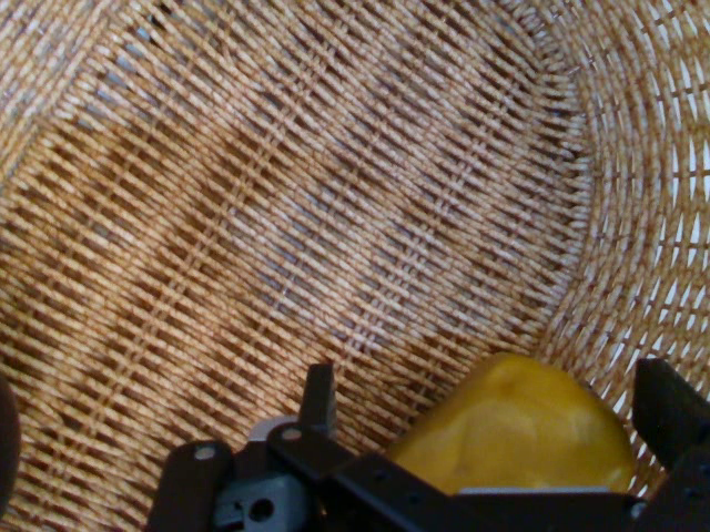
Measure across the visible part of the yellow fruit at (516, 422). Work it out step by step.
True size ≈ 5.5 cm
Opposite edges: (415, 423), (620, 422)
Size in the image = √((620 − 415)² + (423 − 422)²) = 205 px
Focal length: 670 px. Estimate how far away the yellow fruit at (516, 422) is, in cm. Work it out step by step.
Depth = focal length × true size ÷ size in the image = 670 × 5.5 ÷ 205 = 18.0 cm
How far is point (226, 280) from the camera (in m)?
0.22
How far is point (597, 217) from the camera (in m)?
0.23
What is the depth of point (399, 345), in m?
0.22
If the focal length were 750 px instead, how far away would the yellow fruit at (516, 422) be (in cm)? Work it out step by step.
Depth = focal length × true size ÷ size in the image = 750 × 5.5 ÷ 205 = 20.1 cm
